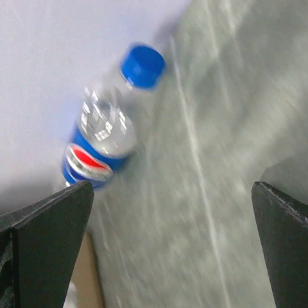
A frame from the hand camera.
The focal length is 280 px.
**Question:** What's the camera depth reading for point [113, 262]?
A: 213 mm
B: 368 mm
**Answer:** B

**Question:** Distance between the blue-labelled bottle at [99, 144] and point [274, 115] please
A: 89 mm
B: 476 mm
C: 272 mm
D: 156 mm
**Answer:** D

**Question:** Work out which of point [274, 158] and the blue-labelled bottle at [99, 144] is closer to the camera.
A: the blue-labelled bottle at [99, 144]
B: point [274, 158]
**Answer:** B

